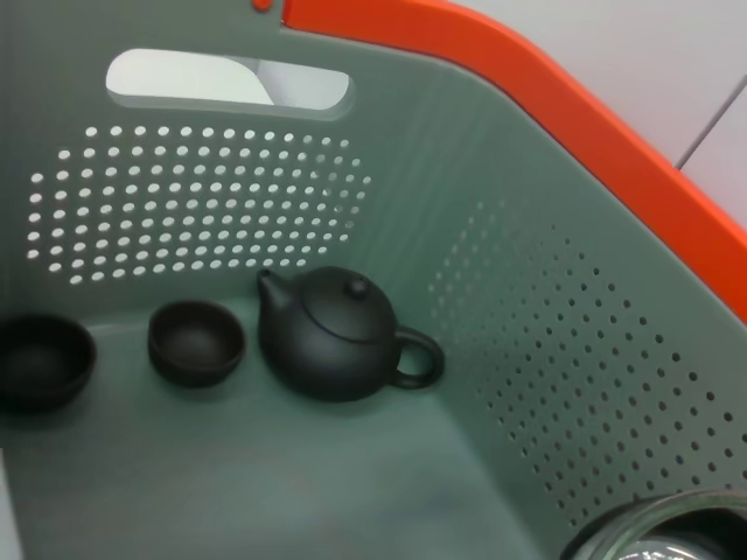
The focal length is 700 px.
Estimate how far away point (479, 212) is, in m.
0.376
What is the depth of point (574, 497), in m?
0.346
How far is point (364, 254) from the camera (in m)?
0.412
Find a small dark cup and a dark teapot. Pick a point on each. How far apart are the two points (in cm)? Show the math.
Small dark cup: at (195, 337), depth: about 36.2 cm
Dark teapot: at (333, 338), depth: about 35.7 cm
Gap across the image: about 7.1 cm
Depth gap = 36.2 - 35.7 = 0.5 cm
Straight-line distance = sqrt(gap across the image^2 + depth gap^2) = sqrt(7.1^2 + 0.5^2) = 7.1 cm
